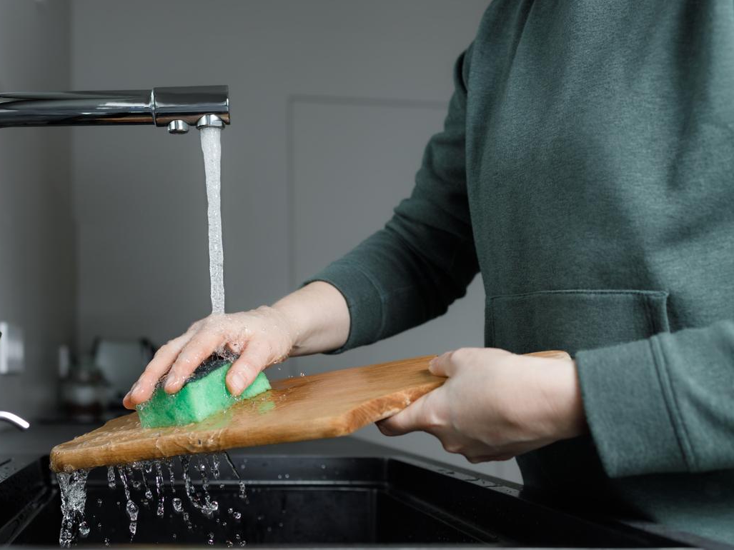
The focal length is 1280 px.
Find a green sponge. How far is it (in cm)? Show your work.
Location: (196, 396)
Edge pixels: (140, 418), (264, 373)
Span in pixels = sqrt((264 - 140)^2 + (418 - 373)^2) = 132 px
Actual span: about 9.0 cm
Distance = focal length * actual span / span in pixels = 1280 * 9.0 / 132 = 87.3 cm
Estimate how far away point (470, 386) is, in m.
0.802
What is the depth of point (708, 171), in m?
0.838
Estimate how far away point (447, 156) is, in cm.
115.1
